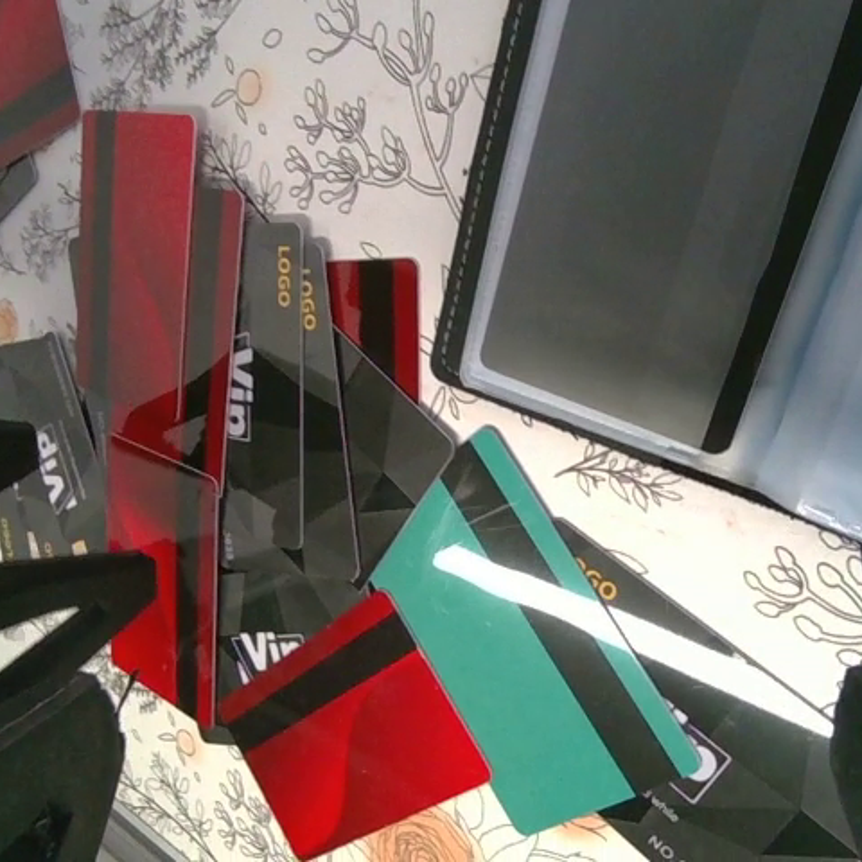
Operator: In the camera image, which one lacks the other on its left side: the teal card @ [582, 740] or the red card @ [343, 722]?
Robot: the red card
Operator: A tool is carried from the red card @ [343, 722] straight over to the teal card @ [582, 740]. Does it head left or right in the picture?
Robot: right
